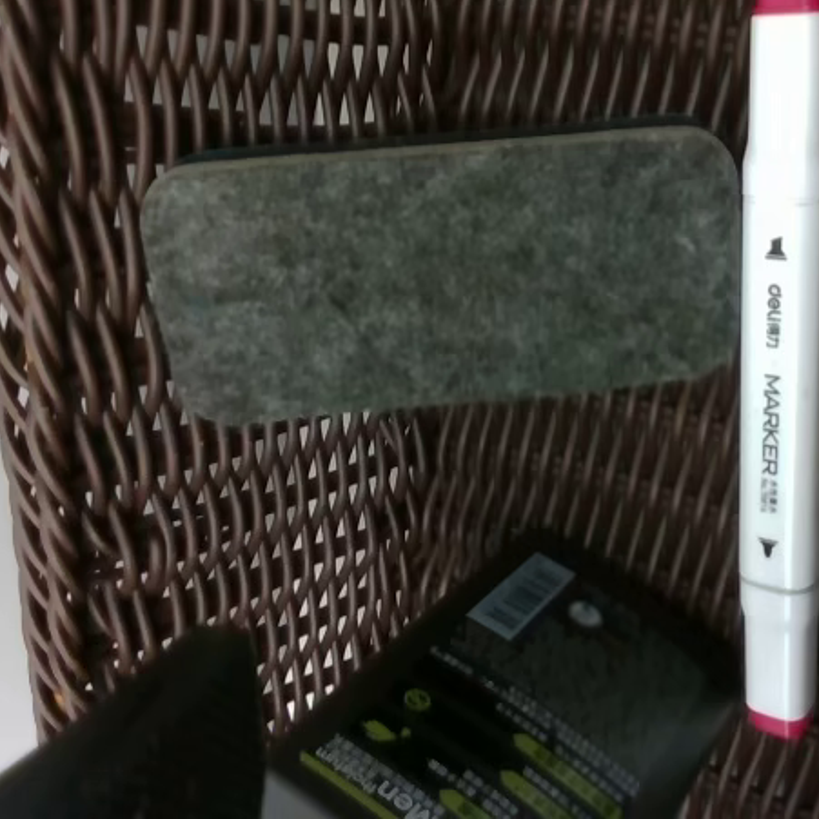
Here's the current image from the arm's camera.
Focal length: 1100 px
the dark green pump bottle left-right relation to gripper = Left.
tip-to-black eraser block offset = Left: 0.026 metres; up: 0.015 metres; forward: 0.098 metres.
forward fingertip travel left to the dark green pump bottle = 0.072 metres.
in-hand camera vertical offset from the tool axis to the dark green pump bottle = Down: 0.066 metres.
